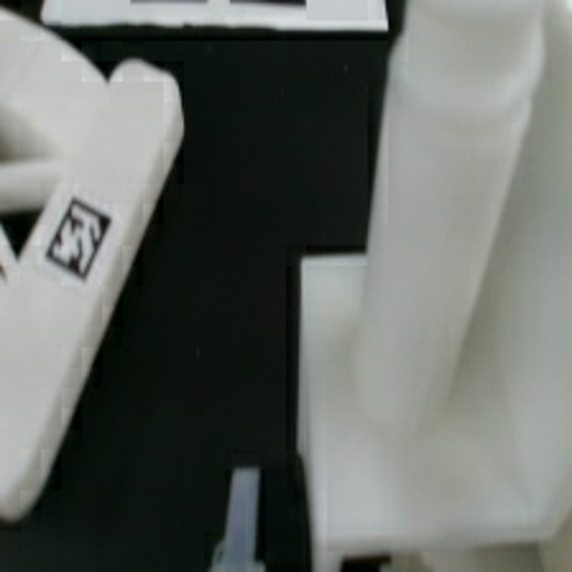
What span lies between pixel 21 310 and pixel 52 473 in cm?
3.7

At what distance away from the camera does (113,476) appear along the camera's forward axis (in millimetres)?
156

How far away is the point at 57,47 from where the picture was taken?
194 mm

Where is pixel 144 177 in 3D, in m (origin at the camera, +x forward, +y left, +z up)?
(0.178, 0.064, 0.026)

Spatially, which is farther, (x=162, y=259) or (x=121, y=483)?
(x=162, y=259)

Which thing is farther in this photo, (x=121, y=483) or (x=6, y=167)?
(x=6, y=167)

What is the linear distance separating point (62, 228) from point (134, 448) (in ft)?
0.194

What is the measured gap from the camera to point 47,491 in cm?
15.4

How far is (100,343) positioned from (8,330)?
3.4 centimetres

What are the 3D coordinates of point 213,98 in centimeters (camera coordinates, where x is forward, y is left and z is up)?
(22.4, 4.3, 5.7)

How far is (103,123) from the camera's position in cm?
18.6

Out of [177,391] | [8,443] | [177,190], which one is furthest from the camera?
[177,190]

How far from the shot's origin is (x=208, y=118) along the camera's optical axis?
21.9 centimetres

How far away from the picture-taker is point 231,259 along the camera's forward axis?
0.624 ft

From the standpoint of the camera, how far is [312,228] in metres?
0.197

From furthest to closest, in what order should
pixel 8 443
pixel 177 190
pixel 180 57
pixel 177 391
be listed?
pixel 180 57, pixel 177 190, pixel 177 391, pixel 8 443

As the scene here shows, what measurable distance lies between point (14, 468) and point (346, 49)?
0.200 meters

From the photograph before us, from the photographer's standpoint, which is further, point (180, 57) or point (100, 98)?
point (180, 57)

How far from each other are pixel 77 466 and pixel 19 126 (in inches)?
3.63

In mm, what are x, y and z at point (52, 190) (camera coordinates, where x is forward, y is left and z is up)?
(179, 105, 23)

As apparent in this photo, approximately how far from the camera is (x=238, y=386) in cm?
16.9

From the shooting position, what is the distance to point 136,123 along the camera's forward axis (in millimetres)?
186
